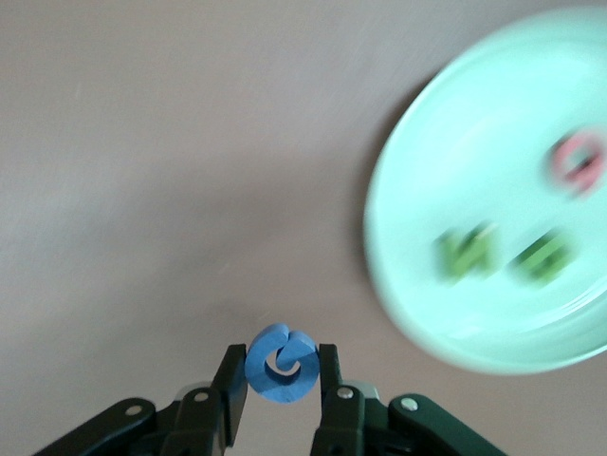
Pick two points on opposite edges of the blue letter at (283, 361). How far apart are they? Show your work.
Actual size: about 3.2 cm
Endpoints: (266, 399), (298, 332)
Apparent size = sqrt((298 - 266)^2 + (399 - 332)^2) = 74 px
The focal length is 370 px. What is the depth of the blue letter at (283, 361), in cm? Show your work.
Depth = focal length * actual size / apparent size = 370 * 3.2 / 74 = 16.0 cm
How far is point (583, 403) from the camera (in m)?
0.265
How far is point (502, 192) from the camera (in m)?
0.222
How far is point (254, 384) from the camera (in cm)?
15.3
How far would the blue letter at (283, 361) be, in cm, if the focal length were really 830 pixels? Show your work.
Depth = focal length * actual size / apparent size = 830 * 3.2 / 74 = 35.9 cm
